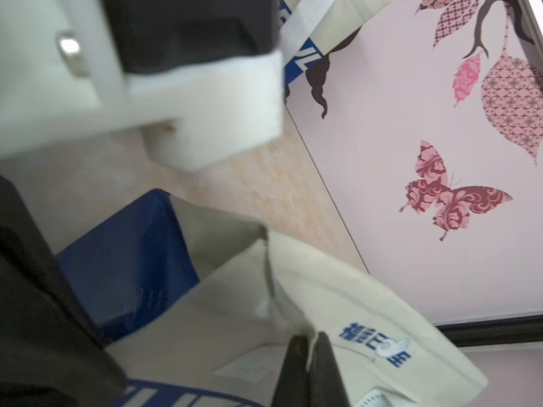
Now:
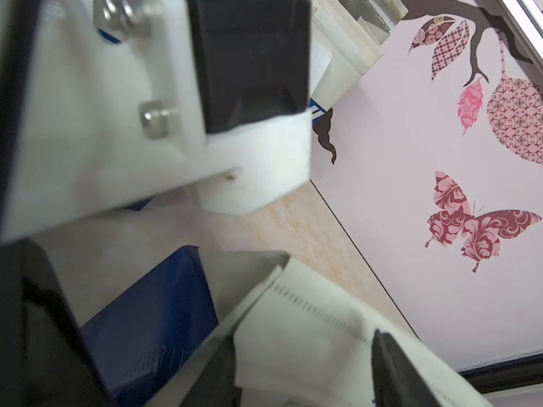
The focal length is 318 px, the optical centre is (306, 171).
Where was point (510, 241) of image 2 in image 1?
[479, 216]
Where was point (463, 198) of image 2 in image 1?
[443, 170]
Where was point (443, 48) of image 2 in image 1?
[449, 15]
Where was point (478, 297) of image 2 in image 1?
[440, 264]
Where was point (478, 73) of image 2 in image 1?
[480, 47]
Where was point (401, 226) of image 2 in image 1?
[380, 188]
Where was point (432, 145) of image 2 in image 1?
[422, 113]
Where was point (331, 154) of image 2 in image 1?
[322, 109]
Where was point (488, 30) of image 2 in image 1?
[498, 2]
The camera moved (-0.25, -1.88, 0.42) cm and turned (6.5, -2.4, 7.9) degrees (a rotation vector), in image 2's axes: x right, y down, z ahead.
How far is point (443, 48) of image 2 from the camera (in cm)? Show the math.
In image 1: (449, 15)
Lens distortion: small, but non-square pixels can throw off triangulation
Depth by eye ≈ 51.9 cm
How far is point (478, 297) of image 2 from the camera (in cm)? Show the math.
In image 1: (440, 264)
Lens distortion: small, but non-square pixels can throw off triangulation
Depth by eye ≈ 60.9 cm
